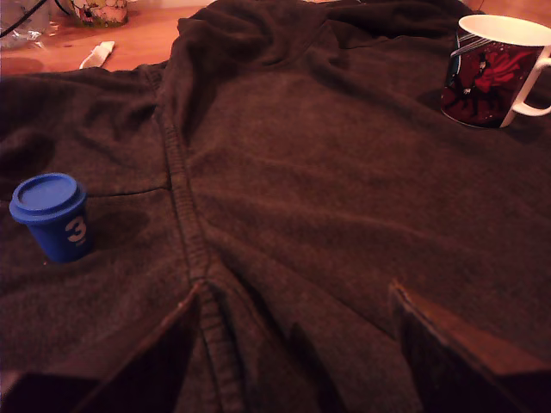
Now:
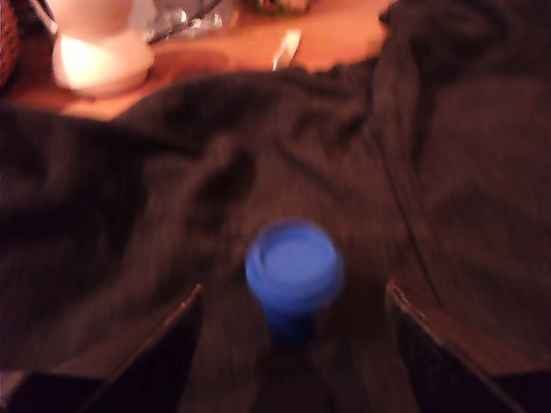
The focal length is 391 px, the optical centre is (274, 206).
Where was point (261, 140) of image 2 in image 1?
[60, 128]
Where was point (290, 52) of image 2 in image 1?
[101, 58]
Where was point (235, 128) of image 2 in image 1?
[35, 120]
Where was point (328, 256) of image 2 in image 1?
[71, 189]
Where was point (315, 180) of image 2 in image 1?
[104, 154]
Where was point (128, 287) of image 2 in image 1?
out of view
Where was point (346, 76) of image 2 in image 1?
[144, 74]
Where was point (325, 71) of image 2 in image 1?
[124, 71]
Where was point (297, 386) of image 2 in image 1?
[63, 284]
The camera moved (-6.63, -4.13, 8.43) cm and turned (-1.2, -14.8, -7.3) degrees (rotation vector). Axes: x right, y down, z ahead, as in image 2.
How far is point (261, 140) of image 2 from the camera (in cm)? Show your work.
In image 1: (60, 128)
Lens distortion: small
Without the rotation = (60, 128) rotated by (1.2, 14.8, 7.3) degrees = (187, 109)
Parallax in x = 187 - 261 = -74 px
Pixels from centre = 187 - 274 = -87 px
Depth = (focal length * move right - pixels from centre * move ahead) / parallax = (391 * (-6.63) - (-87) * 8.43) / (-74) = (-2592.33 - (-733.41)) / (-74) = -1858.92 / (-74) = 25.1 cm
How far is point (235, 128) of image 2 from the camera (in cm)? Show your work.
In image 1: (35, 120)
Lens distortion: small
Without the rotation = (35, 120) rotated by (1.2, 14.8, 7.3) degrees = (168, 100)
Parallax in x = 168 - 235 = -67 px
Pixels from centre = 168 - 274 = -106 px
Depth = (focal length * move right - pixels from centre * move ahead) / parallax = (391 * (-6.63) - (-106) * 8.43) / (-67) = (-2592.33 - (-893.58)) / (-67) = -1698.75 / (-67) = 25.4 cm
